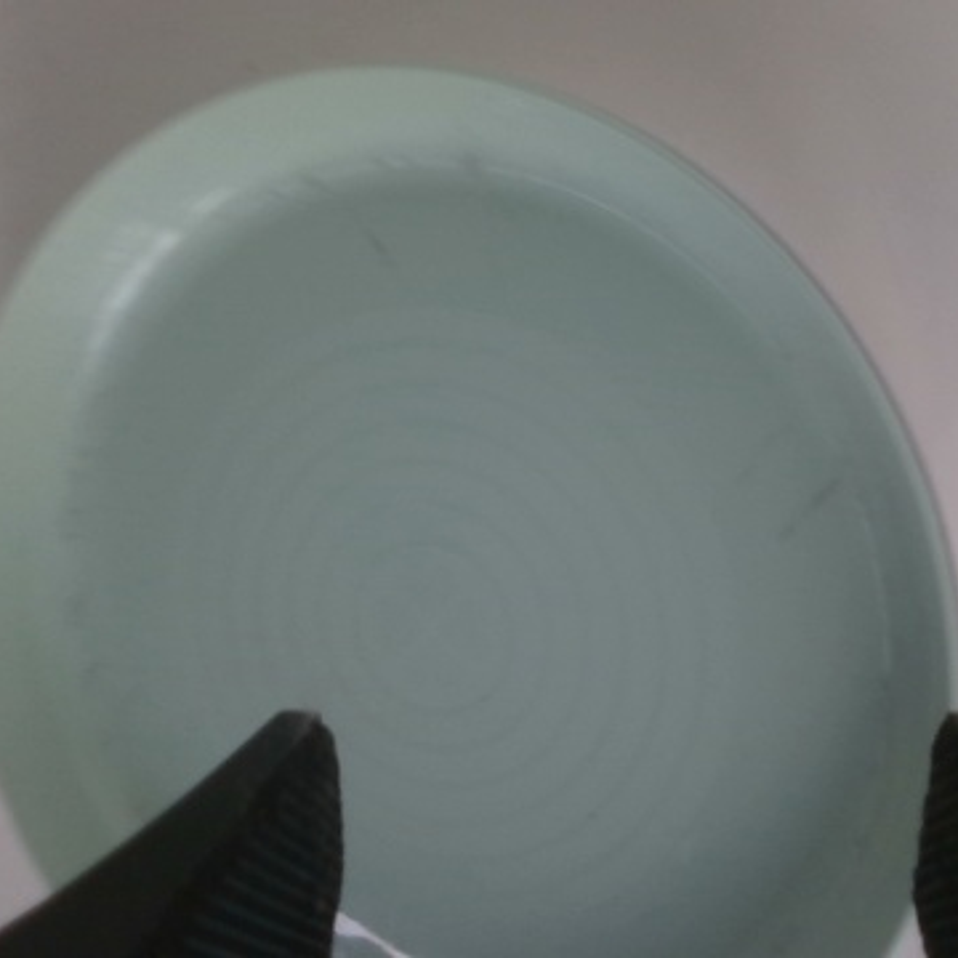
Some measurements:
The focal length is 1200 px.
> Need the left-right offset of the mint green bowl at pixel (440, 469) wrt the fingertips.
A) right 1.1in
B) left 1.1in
B
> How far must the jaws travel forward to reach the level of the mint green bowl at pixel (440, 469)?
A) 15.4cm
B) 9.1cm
B
